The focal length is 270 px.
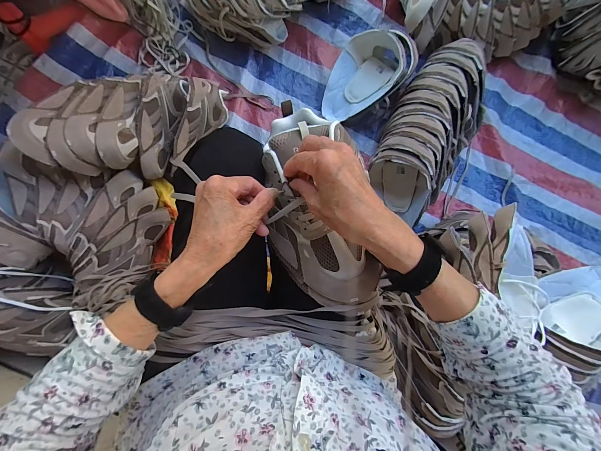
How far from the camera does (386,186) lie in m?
0.779

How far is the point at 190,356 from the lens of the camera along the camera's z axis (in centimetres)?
32.9

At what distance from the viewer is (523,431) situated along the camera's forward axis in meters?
0.225

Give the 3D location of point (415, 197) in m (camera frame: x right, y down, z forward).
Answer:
(0.316, -0.077, 0.739)

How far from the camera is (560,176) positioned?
0.894 metres

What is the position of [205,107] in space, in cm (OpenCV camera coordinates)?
(-22.6, -28.1, 64.3)

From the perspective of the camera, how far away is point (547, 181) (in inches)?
35.47

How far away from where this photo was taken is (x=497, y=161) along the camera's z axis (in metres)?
0.849

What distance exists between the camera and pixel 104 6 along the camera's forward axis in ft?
2.204

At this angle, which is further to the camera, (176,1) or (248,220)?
(176,1)

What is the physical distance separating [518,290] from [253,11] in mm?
908

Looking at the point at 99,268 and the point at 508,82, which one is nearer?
the point at 99,268

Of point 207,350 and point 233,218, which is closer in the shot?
point 233,218

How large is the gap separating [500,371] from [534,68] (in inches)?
42.28

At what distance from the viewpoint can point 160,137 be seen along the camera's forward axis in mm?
655

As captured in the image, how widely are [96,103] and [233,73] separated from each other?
0.363 m

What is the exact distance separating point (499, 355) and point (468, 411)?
0.328 feet

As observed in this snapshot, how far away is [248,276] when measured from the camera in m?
0.414

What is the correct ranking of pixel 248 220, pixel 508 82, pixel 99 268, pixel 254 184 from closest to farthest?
pixel 248 220
pixel 254 184
pixel 99 268
pixel 508 82

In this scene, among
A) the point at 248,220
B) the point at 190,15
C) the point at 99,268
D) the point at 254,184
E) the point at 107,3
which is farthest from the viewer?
the point at 190,15

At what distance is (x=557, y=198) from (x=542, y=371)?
3.105 feet

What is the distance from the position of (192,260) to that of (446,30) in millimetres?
942

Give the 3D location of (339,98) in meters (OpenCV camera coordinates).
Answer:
(0.115, -0.372, 0.788)
